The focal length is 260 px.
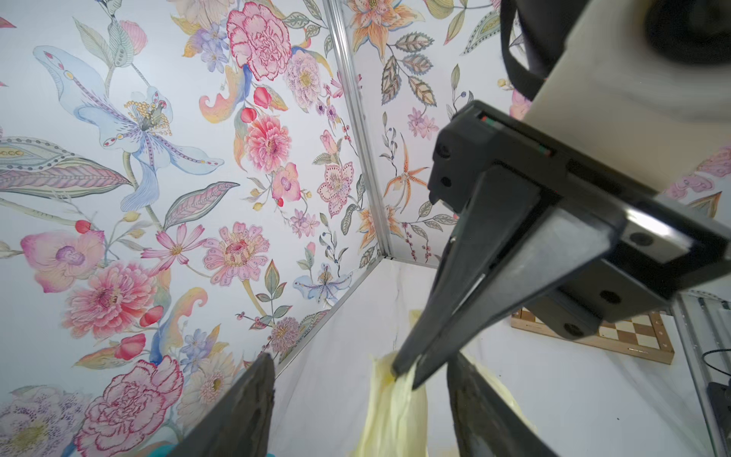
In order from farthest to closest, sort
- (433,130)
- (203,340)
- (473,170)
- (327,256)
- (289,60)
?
1. (327,256)
2. (433,130)
3. (289,60)
4. (203,340)
5. (473,170)

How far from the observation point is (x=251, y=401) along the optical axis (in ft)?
0.251

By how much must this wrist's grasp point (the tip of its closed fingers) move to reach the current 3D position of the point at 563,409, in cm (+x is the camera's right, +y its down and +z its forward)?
(33.8, 24.2, 33.3)

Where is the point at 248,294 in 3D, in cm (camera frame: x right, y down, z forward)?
(-27.4, 16.3, 62.1)

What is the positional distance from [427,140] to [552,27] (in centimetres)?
64.5

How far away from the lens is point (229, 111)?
553 millimetres

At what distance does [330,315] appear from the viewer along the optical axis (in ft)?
2.508

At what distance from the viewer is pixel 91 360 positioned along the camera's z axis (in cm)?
41.6

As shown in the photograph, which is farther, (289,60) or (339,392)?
(289,60)

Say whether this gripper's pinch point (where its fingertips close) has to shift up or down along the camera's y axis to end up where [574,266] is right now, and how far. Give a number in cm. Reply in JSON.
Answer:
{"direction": "up", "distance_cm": 3.7}

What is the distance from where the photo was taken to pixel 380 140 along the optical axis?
83.2cm

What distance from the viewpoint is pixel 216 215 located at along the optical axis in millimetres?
550

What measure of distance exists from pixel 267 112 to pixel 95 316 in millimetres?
488

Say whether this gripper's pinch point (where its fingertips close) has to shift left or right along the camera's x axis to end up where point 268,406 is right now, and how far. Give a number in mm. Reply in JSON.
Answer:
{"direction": "left", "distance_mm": 33}

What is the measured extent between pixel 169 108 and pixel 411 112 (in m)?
0.569

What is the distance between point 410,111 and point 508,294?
2.399 ft

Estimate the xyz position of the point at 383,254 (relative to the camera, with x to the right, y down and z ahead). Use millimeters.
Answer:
(87, 116, 1017)

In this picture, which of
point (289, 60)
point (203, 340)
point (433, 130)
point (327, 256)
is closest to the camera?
point (203, 340)

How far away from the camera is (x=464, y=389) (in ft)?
0.260

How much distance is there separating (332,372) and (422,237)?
1.647ft

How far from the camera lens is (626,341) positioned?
1.536ft

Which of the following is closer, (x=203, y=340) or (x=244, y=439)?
(x=244, y=439)

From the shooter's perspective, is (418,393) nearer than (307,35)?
Yes

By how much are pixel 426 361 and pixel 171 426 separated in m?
0.668

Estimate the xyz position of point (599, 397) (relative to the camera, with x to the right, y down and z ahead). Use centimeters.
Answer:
(40.0, 27.5, 43.0)

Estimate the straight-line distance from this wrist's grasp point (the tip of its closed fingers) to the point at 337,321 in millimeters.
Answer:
673

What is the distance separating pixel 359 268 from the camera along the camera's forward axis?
93.9 cm
